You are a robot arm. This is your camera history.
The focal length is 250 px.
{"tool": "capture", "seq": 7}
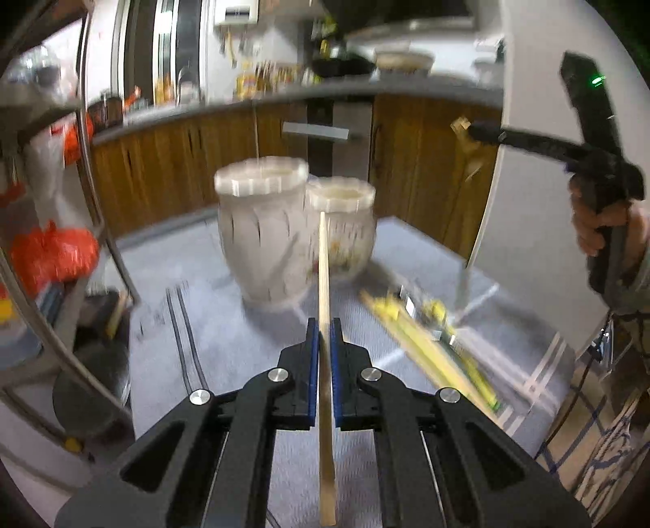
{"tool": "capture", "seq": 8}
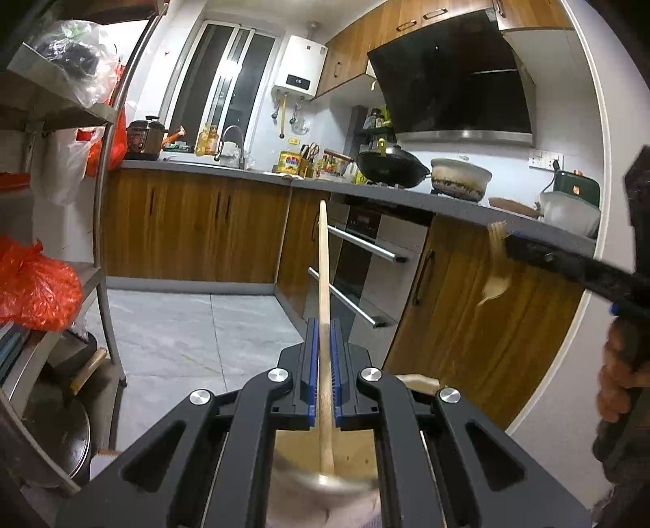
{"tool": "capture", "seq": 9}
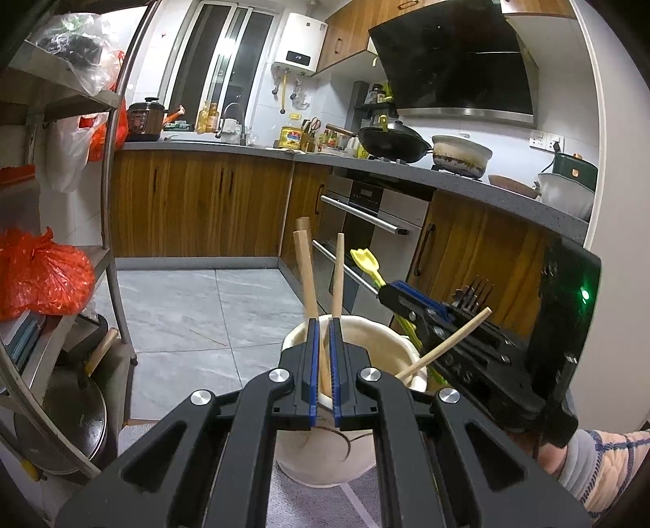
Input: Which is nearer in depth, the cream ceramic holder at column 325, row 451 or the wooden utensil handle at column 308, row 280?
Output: cream ceramic holder
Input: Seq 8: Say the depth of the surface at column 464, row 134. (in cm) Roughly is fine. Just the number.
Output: 96
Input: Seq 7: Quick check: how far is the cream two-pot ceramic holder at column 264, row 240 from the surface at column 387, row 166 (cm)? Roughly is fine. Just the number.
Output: 59
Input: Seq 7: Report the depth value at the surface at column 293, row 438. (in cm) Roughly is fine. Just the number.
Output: 15
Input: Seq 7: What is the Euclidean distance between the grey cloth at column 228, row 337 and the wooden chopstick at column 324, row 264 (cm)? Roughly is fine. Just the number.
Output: 13
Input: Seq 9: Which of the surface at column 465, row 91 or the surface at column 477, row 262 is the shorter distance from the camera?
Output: surface at column 477, row 262
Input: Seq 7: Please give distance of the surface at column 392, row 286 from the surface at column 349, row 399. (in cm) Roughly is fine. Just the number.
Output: 23
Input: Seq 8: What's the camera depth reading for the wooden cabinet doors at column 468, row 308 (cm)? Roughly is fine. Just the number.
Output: 49
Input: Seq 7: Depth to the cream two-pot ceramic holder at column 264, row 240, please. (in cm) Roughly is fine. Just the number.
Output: 19
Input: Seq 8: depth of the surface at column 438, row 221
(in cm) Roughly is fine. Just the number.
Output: 58
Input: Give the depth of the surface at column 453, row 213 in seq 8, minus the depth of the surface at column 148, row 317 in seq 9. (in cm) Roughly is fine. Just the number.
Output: -44
